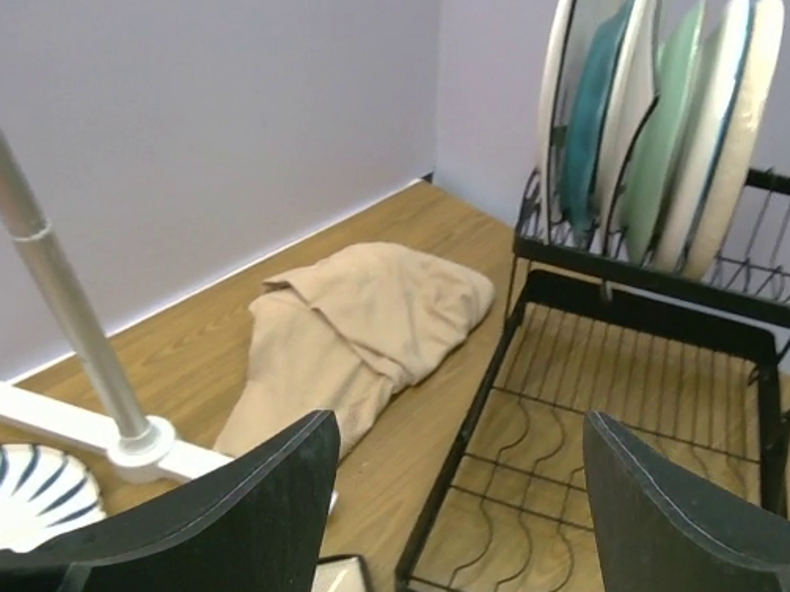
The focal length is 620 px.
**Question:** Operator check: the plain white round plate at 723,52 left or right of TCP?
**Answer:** right

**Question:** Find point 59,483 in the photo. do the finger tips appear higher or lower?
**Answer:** higher

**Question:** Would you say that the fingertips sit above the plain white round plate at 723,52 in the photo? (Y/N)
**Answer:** N

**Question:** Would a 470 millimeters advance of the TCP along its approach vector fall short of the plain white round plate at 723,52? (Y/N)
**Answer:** N

